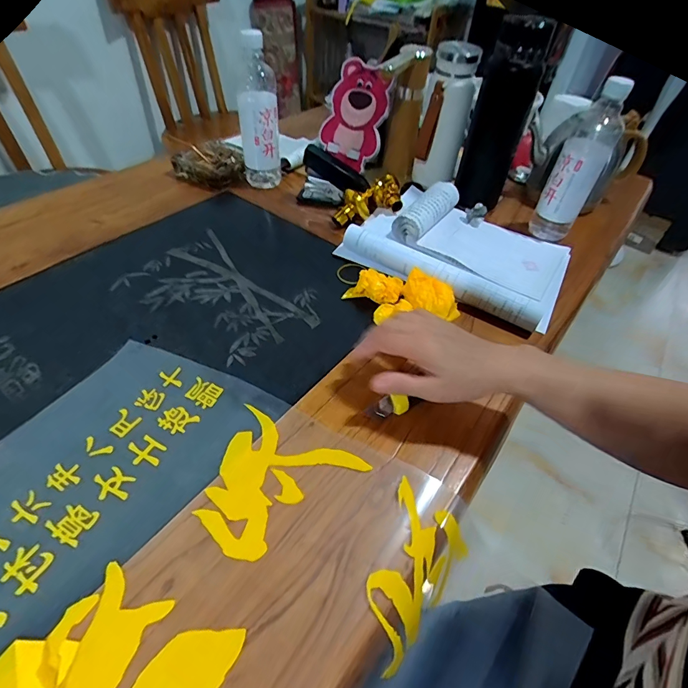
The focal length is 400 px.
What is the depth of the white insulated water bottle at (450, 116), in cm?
68.8
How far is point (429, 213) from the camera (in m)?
0.588
